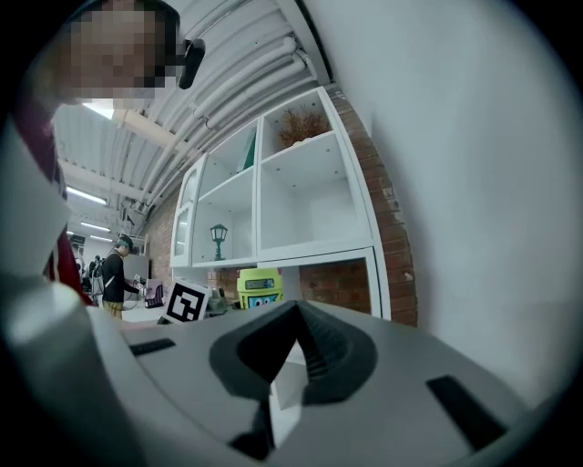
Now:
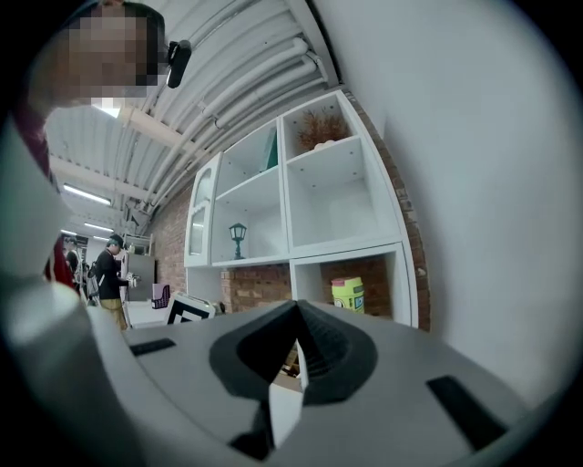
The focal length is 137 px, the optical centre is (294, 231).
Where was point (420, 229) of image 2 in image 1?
[407, 231]
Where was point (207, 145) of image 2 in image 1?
[200, 145]
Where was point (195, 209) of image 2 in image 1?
[181, 210]
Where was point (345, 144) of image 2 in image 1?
[320, 141]
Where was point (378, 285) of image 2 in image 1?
[361, 289]
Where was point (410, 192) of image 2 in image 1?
[397, 192]
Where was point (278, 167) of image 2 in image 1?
[253, 167]
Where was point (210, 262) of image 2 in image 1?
[191, 263]
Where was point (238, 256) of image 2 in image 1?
[218, 257]
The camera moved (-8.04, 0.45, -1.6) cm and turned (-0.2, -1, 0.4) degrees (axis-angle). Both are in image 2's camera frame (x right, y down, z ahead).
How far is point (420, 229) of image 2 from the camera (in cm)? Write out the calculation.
Match in image 1: (407, 231)
Lens distortion: too large to triangulate
Depth ≈ 47.3 cm
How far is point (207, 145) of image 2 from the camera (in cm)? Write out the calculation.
Match in image 1: (200, 145)
Lens distortion: too large to triangulate
Depth ≈ 127.8 cm
